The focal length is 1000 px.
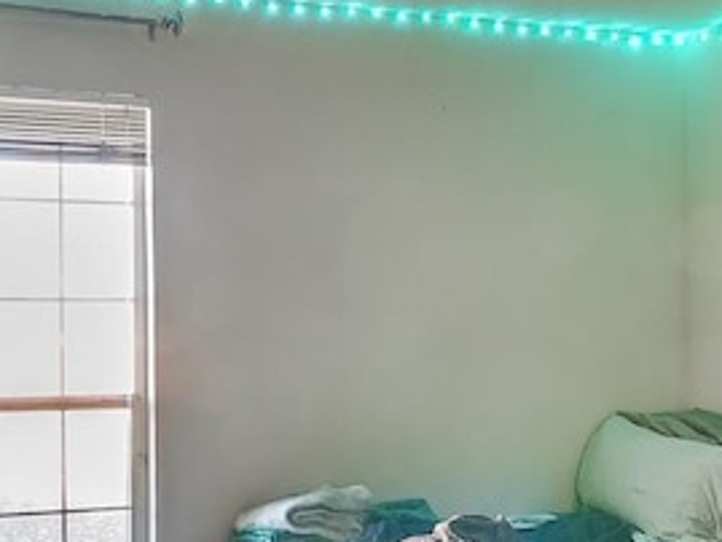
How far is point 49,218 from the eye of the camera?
11.3 ft

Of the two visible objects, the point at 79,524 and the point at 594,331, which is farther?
the point at 594,331

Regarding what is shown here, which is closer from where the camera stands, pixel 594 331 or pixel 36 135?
pixel 36 135

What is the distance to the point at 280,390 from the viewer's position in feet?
11.5

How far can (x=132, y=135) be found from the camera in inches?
136

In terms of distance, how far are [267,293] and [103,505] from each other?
37.0 inches

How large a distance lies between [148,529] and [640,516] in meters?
1.71

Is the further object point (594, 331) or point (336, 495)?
point (594, 331)

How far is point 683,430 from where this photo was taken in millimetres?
3695

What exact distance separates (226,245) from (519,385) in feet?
4.12

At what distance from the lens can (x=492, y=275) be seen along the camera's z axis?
3868 mm

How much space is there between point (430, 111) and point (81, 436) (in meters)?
1.74

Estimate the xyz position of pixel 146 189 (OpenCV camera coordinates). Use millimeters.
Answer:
(-738, -272, 3463)

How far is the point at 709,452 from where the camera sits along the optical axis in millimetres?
3375

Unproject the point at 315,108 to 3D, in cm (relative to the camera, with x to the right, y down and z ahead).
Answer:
(-17, -57, 367)

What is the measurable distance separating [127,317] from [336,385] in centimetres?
78

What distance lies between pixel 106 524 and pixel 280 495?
619 mm

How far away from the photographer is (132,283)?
137 inches

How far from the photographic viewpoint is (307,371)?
11.7 ft

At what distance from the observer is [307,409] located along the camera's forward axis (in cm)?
354

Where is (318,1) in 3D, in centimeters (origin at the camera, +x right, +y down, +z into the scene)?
(-16, -94, 366)
